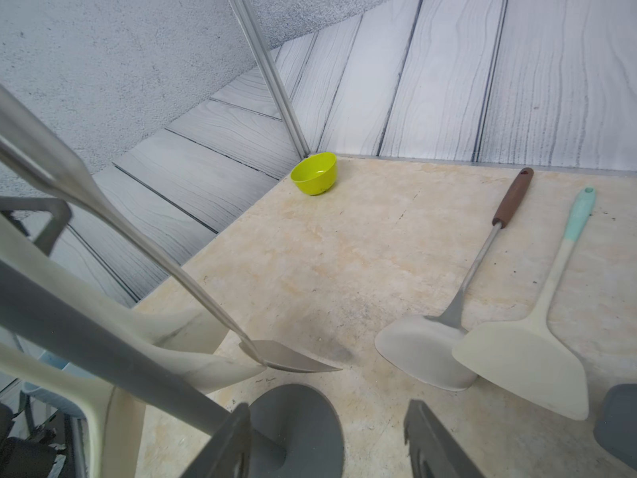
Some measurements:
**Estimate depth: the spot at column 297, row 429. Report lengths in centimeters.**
27.6

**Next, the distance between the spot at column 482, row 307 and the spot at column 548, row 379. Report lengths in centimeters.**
9.5

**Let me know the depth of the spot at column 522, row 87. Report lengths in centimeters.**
39.0

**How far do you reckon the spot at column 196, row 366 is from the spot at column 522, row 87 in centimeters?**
52.4

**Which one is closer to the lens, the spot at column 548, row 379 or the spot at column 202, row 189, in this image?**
spot at column 548, row 379

